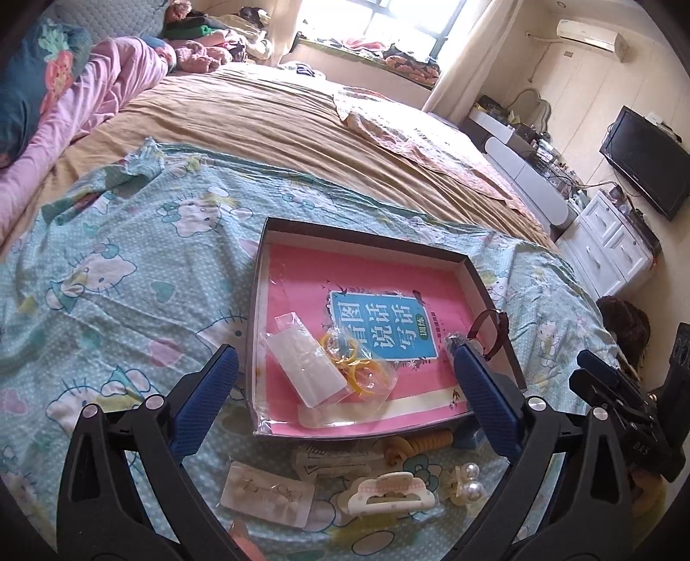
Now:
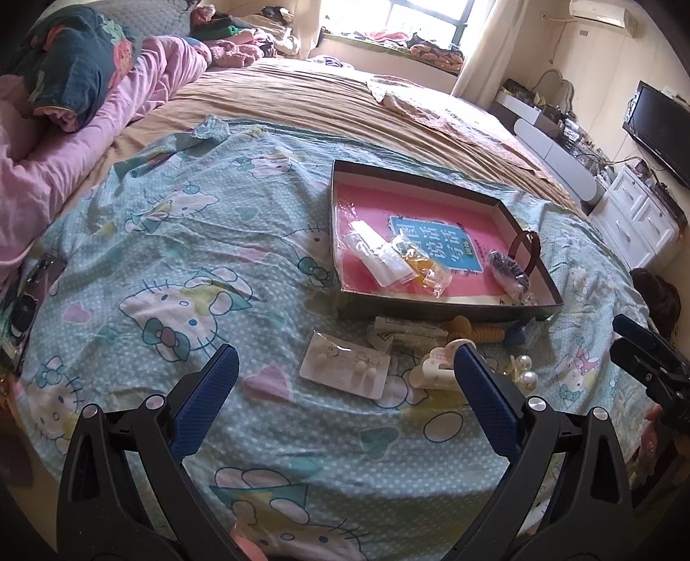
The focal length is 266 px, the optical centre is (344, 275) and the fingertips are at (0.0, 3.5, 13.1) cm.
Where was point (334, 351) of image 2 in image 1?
[252, 487]
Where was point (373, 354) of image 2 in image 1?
[295, 487]
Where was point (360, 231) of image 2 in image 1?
[287, 329]
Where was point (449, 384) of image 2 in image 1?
[379, 512]
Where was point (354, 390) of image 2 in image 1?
[277, 520]
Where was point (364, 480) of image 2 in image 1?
out of view
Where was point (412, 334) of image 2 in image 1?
[340, 466]
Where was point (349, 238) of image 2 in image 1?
[273, 341]
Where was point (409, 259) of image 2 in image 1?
[345, 365]
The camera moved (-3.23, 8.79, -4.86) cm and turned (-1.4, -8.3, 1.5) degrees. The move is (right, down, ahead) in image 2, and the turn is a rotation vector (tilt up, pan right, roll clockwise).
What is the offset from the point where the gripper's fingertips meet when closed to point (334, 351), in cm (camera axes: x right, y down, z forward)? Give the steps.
In image 1: (252, 487)
Lens distortion: too large to triangulate
Depth ≈ 19.5 cm
Right of the camera = (x - centre x) · depth / focal length = (334 - 344) · 19.5 / 266 = -0.7 cm
Down from the camera = (y - centre y) · depth / focal length = (351 - 275) · 19.5 / 266 = 5.6 cm
Offset = (right, down, depth) - fingertips = (-0.7, 5.6, 19.5) - (0.0, 3.5, 13.1) = (-0.7, 2.1, 6.4) cm
Between the fingers? no
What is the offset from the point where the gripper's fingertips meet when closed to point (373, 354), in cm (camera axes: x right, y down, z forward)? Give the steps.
In image 1: (295, 487)
Lens distortion: too large to triangulate
Depth ≈ 20.2 cm
Right of the camera ≈ 2.3 cm
Down from the camera ≈ 6.3 cm
Offset = (right, down, depth) - fingertips = (2.3, 6.3, 20.2) - (0.0, 3.5, 13.1) = (2.3, 2.8, 7.1) cm
Between the fingers? no
